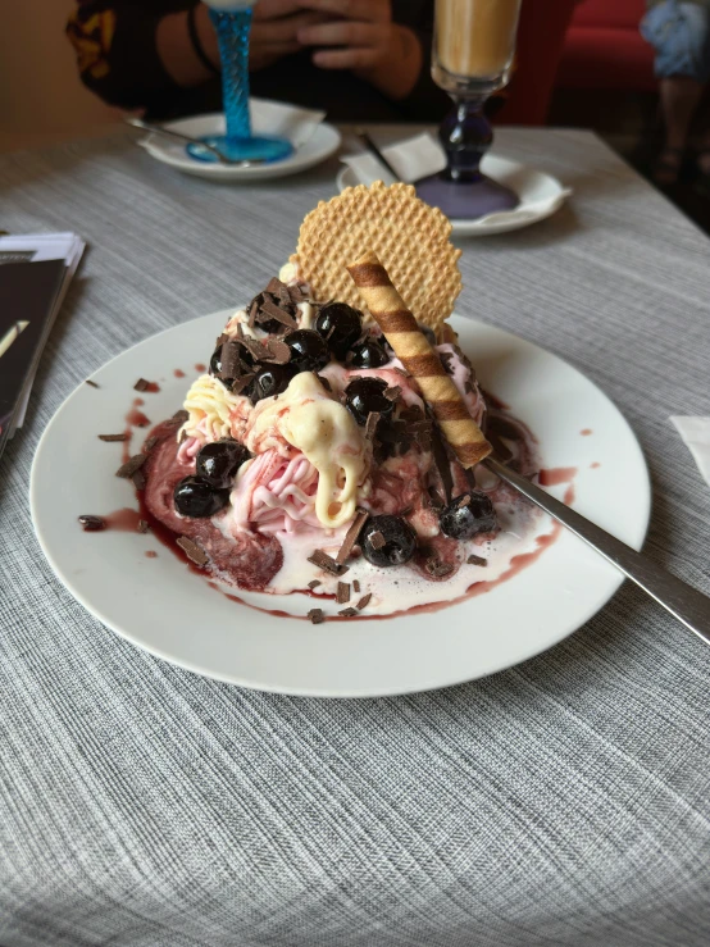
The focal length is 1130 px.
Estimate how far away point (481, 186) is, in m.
0.738
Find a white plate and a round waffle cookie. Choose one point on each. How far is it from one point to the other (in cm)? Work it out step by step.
White plate: at (338, 646), depth ≈ 39.9 cm
Round waffle cookie: at (391, 244), depth ≈ 52.4 cm
Difference in the image plane ≈ 16.8 cm
Depth difference = 52.4 - 39.9 = 12.5 cm
Straight-line distance = √(difference in the image plane² + depth difference²) = √(16.8² + 12.5²) = 20.9 cm
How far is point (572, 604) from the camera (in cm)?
40.6
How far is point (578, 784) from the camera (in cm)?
38.3
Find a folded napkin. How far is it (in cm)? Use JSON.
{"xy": [401, 160], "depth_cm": 78.2}
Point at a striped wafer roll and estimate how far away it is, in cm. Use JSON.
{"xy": [419, 360], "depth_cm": 47.4}
